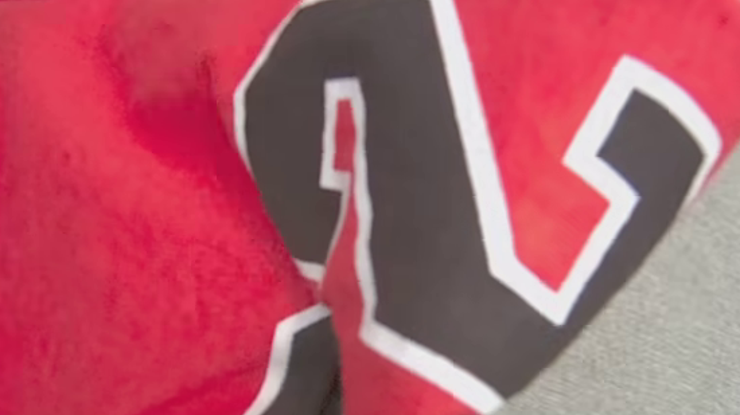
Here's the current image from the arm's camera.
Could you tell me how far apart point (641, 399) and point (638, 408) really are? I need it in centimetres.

Somewhere around 0.3 cm.

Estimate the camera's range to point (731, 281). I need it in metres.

Around 0.244 m.

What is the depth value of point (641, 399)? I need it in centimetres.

It's about 21.5 cm away.

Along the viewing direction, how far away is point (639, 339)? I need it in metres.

It's 0.223 m away.

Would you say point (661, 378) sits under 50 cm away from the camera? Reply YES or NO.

YES

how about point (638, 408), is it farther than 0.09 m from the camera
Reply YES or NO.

YES

